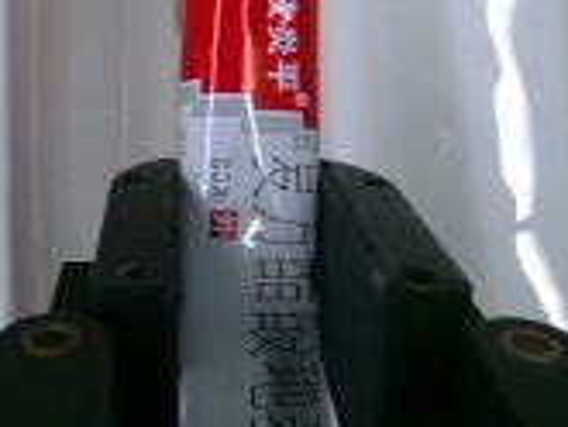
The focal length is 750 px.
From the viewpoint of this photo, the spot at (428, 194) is 22.7 cm away.
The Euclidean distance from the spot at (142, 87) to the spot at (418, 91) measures 8.2 cm.
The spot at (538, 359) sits 7.1 cm from the camera.
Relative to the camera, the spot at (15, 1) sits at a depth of 22.3 cm.
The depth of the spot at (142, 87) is 22.4 cm.
